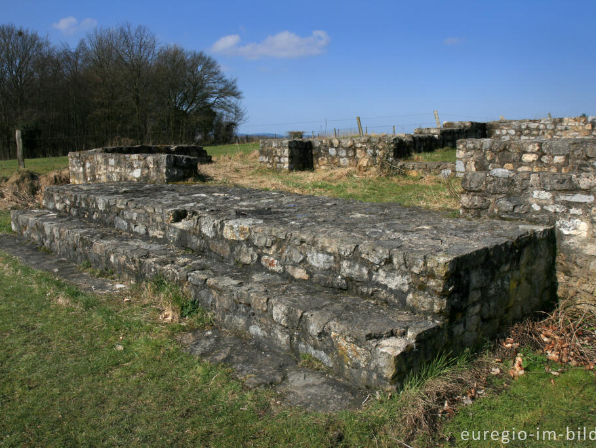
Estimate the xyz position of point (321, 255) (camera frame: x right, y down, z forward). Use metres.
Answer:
(0.20, 0.27, 3.87)

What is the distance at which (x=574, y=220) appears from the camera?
4.18 metres

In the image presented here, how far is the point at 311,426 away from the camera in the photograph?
2.78m

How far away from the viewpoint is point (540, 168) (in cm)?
455

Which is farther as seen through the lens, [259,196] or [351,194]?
[351,194]

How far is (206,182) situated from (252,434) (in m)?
8.00

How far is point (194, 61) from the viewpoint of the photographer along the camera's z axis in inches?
1283

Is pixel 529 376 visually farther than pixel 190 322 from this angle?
No

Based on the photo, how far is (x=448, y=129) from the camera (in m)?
14.5

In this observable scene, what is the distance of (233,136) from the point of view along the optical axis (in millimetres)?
32597

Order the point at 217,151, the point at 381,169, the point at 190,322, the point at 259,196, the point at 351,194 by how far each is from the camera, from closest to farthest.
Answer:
the point at 190,322 → the point at 259,196 → the point at 351,194 → the point at 381,169 → the point at 217,151

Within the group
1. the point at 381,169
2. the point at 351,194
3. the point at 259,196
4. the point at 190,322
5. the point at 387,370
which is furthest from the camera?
the point at 381,169

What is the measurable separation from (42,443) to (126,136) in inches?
1221

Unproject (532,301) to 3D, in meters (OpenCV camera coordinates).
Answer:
(2.10, 0.69, 4.11)

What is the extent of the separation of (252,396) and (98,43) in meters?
35.2

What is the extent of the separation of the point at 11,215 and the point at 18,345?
5.38 meters

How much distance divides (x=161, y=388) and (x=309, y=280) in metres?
1.46

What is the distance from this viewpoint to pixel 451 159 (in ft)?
39.4

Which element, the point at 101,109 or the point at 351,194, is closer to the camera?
the point at 351,194

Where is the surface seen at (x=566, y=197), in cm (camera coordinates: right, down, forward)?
(247, -24, 423)

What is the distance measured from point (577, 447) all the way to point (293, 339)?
1926 mm

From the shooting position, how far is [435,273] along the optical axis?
318 cm

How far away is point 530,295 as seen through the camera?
4.08 metres
